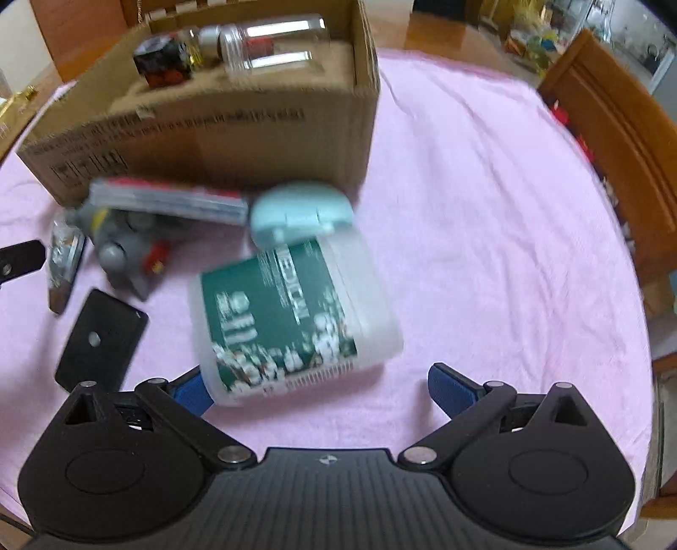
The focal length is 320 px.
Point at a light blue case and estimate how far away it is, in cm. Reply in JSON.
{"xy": [301, 216], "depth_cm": 16.4}
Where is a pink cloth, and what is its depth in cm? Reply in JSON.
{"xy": [487, 212], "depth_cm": 19.8}
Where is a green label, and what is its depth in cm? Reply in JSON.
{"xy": [292, 322], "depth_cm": 12.1}
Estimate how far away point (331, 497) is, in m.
0.04
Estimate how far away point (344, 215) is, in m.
0.17
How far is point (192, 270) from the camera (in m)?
0.17
